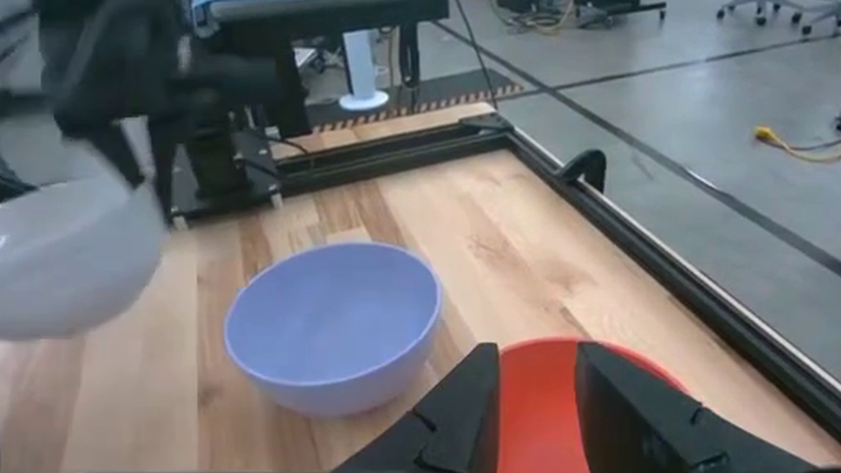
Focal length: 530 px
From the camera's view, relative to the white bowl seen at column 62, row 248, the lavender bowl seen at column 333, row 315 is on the right.
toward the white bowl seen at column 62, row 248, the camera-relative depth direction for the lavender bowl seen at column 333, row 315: closer
